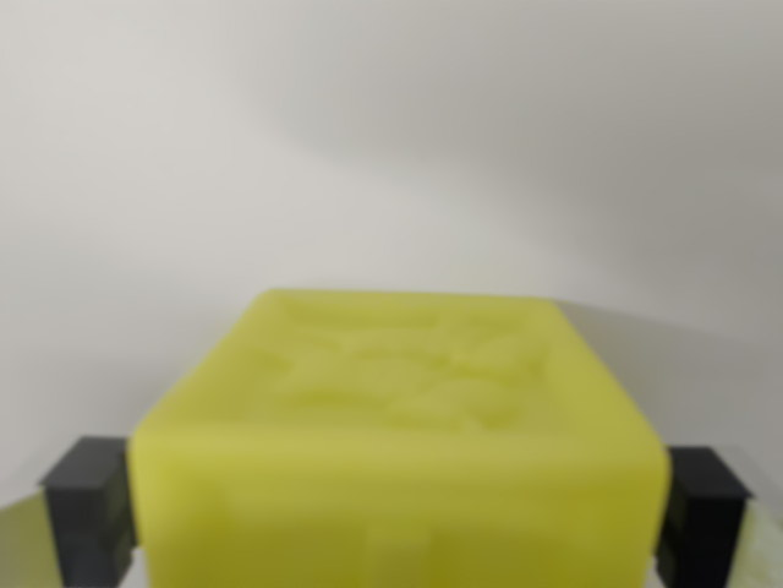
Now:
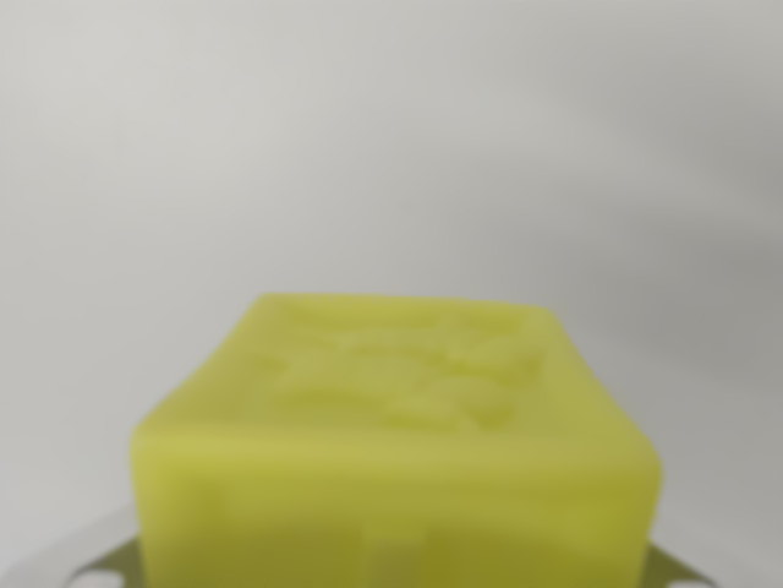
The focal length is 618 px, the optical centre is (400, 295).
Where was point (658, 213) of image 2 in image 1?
out of view
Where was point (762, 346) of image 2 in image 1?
out of view
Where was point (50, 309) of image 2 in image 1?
out of view
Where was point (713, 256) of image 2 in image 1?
out of view
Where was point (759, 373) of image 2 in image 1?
out of view
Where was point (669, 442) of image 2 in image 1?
out of view
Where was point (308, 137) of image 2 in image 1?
[101, 181]
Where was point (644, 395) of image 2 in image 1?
out of view
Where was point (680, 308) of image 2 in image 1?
out of view
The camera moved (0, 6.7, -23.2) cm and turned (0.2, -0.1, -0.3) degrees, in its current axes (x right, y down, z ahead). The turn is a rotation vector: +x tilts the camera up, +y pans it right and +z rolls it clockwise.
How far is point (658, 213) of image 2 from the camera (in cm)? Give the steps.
In image 1: out of view, so can't triangulate
Depth ≈ 34.7 cm
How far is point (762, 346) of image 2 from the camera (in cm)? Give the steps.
In image 1: out of view, so can't triangulate
Depth ≈ 36.4 cm
